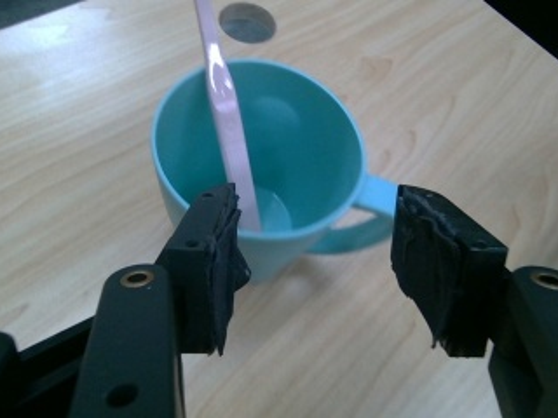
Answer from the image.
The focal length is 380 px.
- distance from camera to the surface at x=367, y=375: 221 mm.
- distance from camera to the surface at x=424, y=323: 242 mm.
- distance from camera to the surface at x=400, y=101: 327 mm.
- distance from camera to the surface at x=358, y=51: 344 mm.
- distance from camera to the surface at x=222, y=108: 169 mm.
